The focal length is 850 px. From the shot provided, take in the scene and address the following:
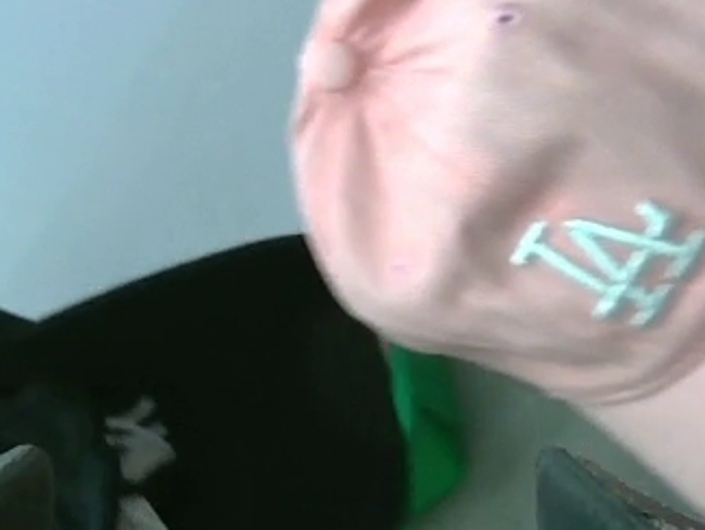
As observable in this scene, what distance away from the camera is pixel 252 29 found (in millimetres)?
906

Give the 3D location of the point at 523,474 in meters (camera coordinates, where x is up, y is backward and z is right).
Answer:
(-0.120, -0.481, 0.098)

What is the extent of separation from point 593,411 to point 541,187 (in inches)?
3.01

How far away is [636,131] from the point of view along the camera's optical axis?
20.6 centimetres

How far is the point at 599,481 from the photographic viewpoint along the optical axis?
122 millimetres

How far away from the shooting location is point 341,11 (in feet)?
0.87

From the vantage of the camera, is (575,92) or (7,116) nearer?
(575,92)

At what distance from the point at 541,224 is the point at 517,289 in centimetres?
1.9

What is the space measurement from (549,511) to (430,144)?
0.12 metres

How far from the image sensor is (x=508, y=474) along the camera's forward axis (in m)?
0.49

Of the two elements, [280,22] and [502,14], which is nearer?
[502,14]

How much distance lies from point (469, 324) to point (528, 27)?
3.07 inches

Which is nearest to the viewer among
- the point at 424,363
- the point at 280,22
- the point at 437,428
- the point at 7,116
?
the point at 437,428

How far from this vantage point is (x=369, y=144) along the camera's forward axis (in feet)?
0.86

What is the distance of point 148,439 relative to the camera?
34.4cm

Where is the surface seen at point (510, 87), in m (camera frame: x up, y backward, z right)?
(0.043, -0.216, 0.039)

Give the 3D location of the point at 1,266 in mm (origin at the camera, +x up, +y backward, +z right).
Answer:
(-1, -789, -331)

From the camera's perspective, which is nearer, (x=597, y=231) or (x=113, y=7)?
(x=597, y=231)

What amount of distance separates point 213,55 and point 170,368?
0.60 m

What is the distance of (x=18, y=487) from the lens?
124 mm

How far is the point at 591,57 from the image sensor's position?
21.1cm

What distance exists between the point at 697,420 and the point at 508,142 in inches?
3.38

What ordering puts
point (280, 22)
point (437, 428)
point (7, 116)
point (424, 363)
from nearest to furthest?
point (437, 428), point (424, 363), point (7, 116), point (280, 22)
